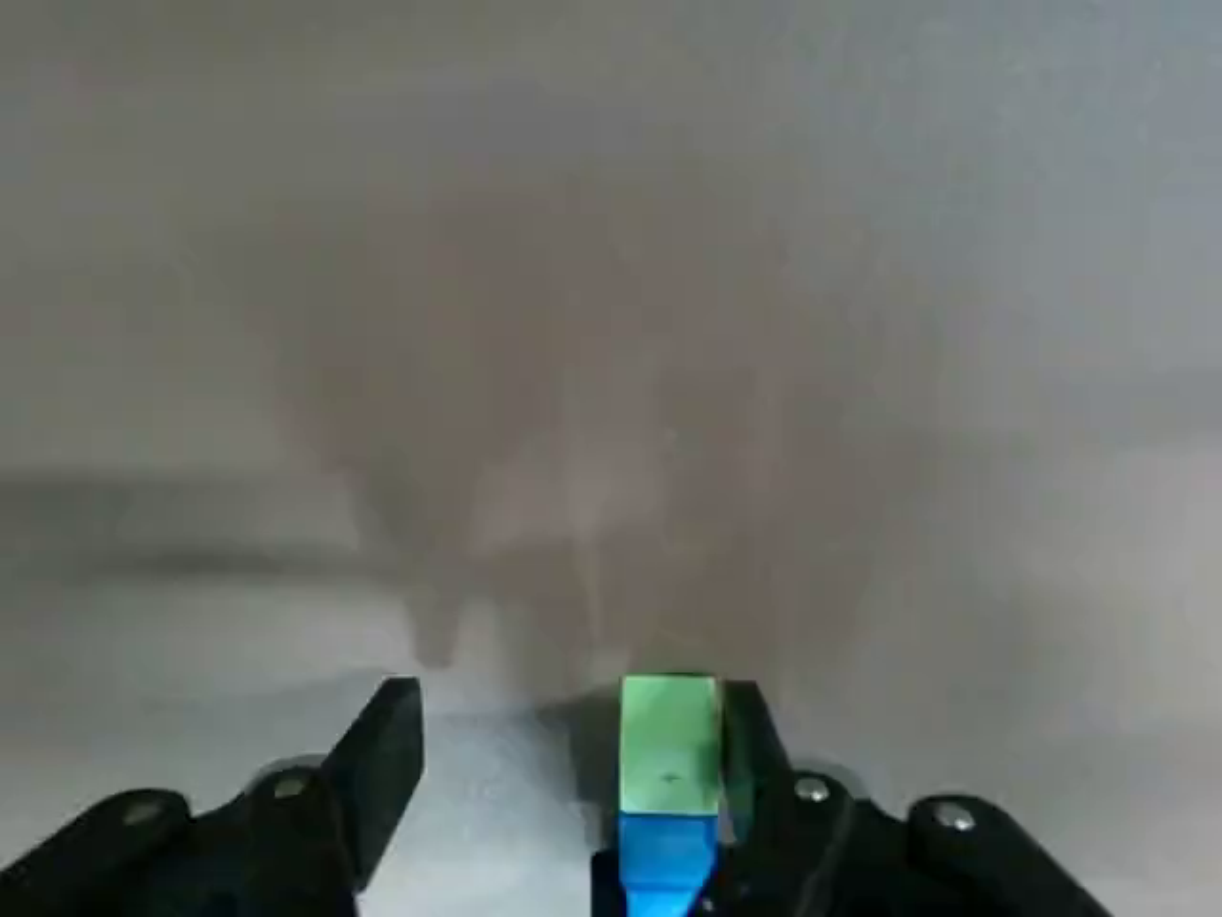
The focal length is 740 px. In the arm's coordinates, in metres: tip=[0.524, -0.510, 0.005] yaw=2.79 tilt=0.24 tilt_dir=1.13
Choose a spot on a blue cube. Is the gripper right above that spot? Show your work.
Blue cube: at (667, 858)
Where the gripper would land: (576, 701)
Error right in the image ~ 0.019 m
Error up in the image ~ -0.024 m
Image right, in the arm's axes = (cos(yaw), sin(yaw)) = (cos(2.79), sin(2.79)) = (-0.939, 0.344)
Image up, in the arm's axes = (-sin(yaw), cos(yaw)) = (-0.344, -0.939)
Move = error right * image right + error up * image up = 0.019 * (-0.939, 0.344) + (-0.024) * (-0.344, -0.939) = (-0.010, 0.029) m
Goal = tip + move = (0.524, -0.510) + (-0.010, 0.029) = (0.514, -0.481) m
Distance to move = sqrt((-0.010)**2 + 0.029**2) = 0.031 m
Lined up (within 0.02 m)? 0.031 >= 0.02, so no
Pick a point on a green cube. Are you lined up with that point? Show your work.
Green cube: at (671, 742)
Where the gripper would land: (576, 701)
Error right in the image ~ 0.020 m
Error up in the image ~ -0.004 m
Image right, in the arm's axes = (cos(yaw), sin(yaw)) = (cos(2.79), sin(2.79)) = (-0.939, 0.344)
Image up, in the arm's axes = (-sin(yaw), cos(yaw)) = (-0.344, -0.939)
Move = error right * image right + error up * image up = 0.020 * (-0.939, 0.344) + (-0.004) * (-0.344, -0.939) = (-0.017, 0.011) m
Goal = tip + move = (0.524, -0.510) + (-0.017, 0.011) = (0.507, -0.499) m
Distance to move = sqrt((-0.017)**2 + 0.011**2) = 0.02025 m
Lined up (within 0.02 m)? 0.02025 >= 0.02, so no
